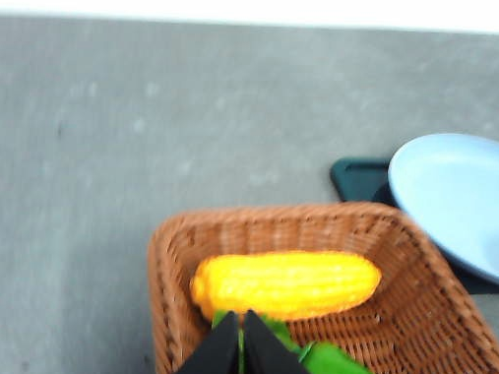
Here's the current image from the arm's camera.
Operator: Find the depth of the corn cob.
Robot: 28.9 centimeters
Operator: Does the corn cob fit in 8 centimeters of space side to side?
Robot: yes
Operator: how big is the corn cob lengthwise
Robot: 13.2 centimeters
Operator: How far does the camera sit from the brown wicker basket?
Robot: 30.5 centimeters
